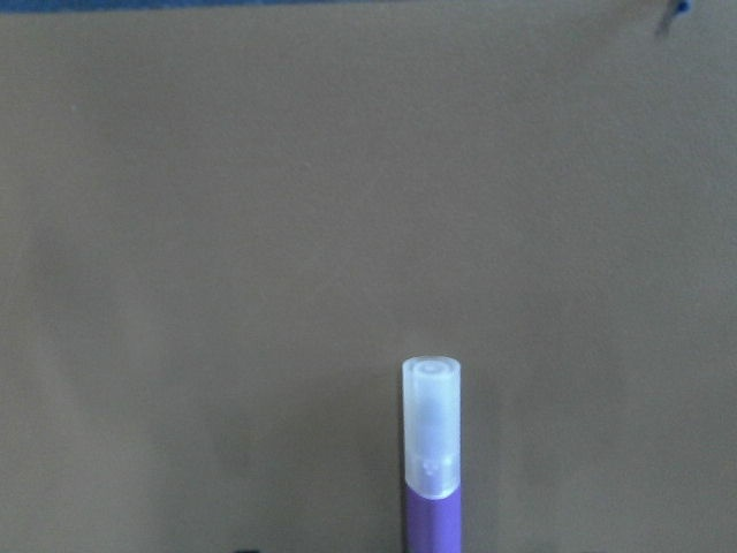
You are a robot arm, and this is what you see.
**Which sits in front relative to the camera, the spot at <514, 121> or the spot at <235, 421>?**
The spot at <514, 121>

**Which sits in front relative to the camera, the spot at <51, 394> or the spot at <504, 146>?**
The spot at <504, 146>

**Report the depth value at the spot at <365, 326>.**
15.1 centimetres

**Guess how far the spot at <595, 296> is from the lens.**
14.6 centimetres

